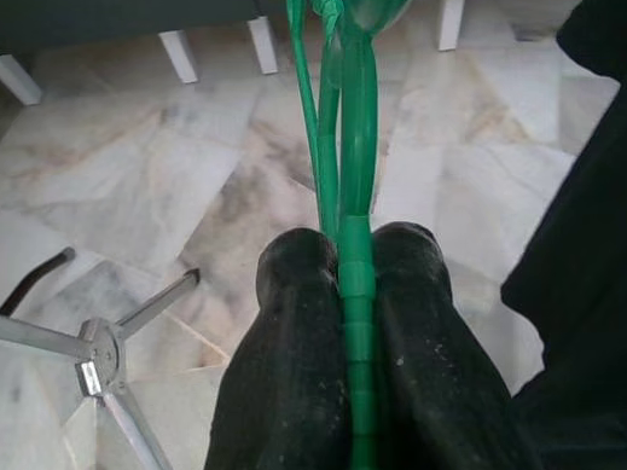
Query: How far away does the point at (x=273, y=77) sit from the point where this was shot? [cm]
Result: Around 110.3 centimetres.
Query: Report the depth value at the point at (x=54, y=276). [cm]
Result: Close to 90.1 centimetres.
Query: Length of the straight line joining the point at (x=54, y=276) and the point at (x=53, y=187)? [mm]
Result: Estimated: 220 millimetres.
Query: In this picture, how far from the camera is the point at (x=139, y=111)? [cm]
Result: 109.9 centimetres from the camera.
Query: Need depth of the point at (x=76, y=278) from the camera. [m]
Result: I'd say 0.894 metres.
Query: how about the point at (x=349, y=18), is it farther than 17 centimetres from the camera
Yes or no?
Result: no
